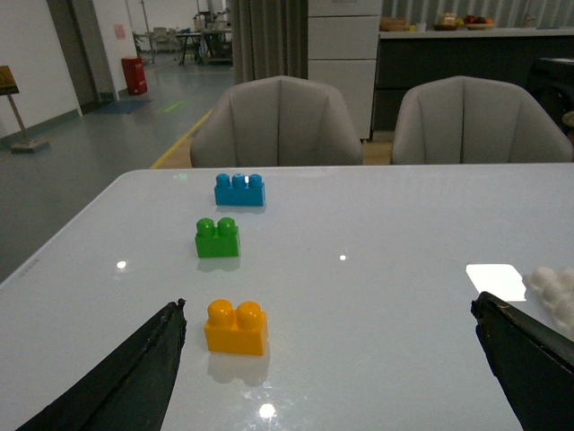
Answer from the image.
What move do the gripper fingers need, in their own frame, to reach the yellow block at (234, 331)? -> left by 6.4 centimetres; down by 22.1 centimetres; forward by 19.1 centimetres
